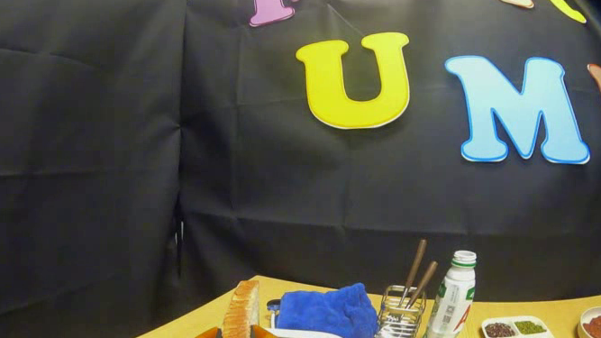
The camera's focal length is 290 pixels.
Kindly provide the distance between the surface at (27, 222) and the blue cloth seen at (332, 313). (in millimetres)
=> Approximately 760 mm.
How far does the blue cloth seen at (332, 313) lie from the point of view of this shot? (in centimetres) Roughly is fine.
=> Approximately 46 cm.
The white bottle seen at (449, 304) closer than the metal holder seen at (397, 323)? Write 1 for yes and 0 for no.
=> 1
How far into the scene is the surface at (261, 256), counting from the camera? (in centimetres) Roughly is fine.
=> 84 cm, roughly.
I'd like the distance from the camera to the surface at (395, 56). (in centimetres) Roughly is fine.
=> Maybe 72 cm.
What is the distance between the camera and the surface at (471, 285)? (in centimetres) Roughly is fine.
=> Its depth is about 36 cm.
